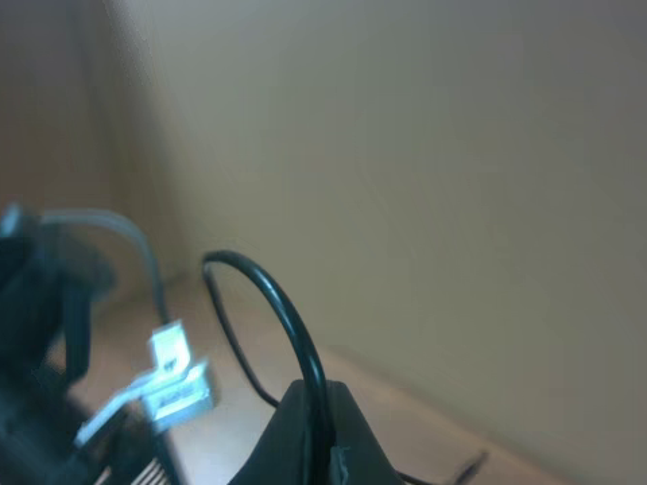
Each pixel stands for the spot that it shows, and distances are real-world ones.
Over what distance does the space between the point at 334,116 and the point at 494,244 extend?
0.941 ft

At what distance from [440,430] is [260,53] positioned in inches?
25.97

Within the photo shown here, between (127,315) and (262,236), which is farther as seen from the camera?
(127,315)

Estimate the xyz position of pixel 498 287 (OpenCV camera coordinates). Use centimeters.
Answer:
(23.1, 6.0, 57.8)

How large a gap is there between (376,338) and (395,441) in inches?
6.70

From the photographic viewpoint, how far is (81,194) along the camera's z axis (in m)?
0.935

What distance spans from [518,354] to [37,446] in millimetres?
558

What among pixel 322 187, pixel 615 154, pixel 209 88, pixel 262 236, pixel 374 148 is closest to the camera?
pixel 615 154

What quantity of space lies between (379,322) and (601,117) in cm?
45.4

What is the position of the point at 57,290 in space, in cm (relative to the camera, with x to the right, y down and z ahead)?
(-14.8, 2.7, 24.1)

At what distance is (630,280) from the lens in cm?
46.8

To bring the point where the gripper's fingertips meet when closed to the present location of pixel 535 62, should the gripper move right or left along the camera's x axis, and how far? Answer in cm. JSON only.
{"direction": "right", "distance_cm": 21.8}

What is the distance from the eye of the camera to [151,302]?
3.407 feet

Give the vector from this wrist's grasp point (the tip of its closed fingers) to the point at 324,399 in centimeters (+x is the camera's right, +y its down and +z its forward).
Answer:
(0.1, -0.5, -1.3)

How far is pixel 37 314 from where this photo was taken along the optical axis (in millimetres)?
241

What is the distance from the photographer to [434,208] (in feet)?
1.944

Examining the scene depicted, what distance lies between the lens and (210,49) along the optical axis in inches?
29.91

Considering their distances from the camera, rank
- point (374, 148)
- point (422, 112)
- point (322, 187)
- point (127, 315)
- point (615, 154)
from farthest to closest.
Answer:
point (127, 315)
point (322, 187)
point (374, 148)
point (422, 112)
point (615, 154)

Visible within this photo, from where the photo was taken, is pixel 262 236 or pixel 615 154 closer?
pixel 615 154

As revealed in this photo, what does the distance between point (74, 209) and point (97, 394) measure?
15.57 inches

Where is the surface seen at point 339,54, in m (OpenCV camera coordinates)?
(0.021, -0.257, 0.595)

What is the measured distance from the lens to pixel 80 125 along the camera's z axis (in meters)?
0.899

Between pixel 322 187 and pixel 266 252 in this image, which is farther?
pixel 266 252

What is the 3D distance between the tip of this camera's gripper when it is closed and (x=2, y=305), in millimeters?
225

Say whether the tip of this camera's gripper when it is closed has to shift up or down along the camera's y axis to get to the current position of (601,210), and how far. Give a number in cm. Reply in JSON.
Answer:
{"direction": "up", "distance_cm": 6.8}

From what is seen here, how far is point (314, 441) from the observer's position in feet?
0.241

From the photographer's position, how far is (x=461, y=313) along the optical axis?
63.2 centimetres
